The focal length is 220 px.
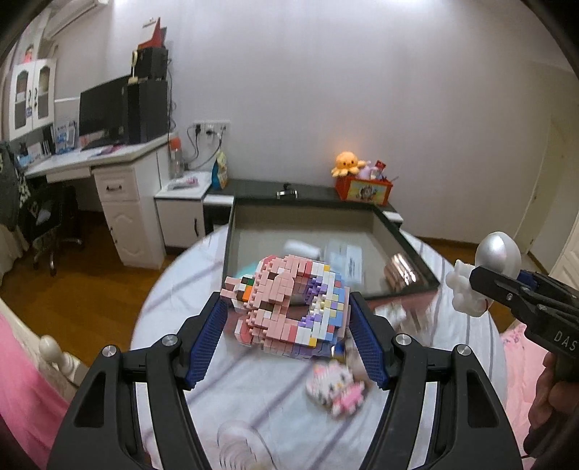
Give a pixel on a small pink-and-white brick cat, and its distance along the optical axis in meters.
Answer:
[335, 389], 0.166 meters

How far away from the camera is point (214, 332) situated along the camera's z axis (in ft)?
0.307

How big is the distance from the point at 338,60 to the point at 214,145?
3.181 ft

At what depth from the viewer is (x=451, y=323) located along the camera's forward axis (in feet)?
0.824

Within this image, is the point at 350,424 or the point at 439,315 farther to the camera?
the point at 439,315

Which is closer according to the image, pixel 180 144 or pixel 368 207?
pixel 368 207

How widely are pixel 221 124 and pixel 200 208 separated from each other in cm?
57.0

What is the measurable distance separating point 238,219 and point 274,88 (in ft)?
3.737

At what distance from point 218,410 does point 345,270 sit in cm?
22.8

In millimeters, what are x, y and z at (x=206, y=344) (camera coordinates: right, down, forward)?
(-32, 45, 82)

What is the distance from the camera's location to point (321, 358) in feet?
0.710

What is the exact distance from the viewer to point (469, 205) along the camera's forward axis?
1560mm

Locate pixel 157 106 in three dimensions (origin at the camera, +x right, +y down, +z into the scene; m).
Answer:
(-0.738, -0.767, 0.981)

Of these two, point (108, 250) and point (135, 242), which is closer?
point (135, 242)

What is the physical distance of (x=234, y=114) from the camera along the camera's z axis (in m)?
1.215

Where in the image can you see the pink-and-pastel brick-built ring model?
(290,304)

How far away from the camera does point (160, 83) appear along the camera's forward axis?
914 mm

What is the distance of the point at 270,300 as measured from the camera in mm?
97

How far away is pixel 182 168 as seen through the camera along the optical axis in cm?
129.6
